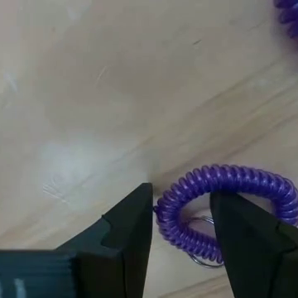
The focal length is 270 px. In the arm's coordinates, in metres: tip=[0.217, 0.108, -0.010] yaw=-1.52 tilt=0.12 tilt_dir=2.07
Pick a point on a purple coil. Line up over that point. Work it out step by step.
Purple coil: pixel (230, 177)
Spot straight below the gripper: (189, 198)
Offset right in the picture ~ 0.014 m
Offset up in the picture ~ 0.017 m
Picture right, in the arm's axes = (cos(yaw), sin(yaw)) = (cos(-1.52), sin(-1.52)) = (0.051, -0.999)
Picture up, in the arm's axes = (-sin(yaw), cos(yaw)) = (0.999, 0.051)
Move = offset right * picture right + offset up * picture up = 0.014 * (0.051, -0.999) + 0.017 * (0.999, 0.051) = (0.018, -0.013) m
Target = tip + move = (0.217, 0.108) + (0.018, -0.013) = (0.235, 0.095) m
Length of the move = sqrt(0.018**2 + (-0.013)**2) = 0.022 m
Lined up to begin with (within 0.02 m)? 0.022 >= 0.02, so no
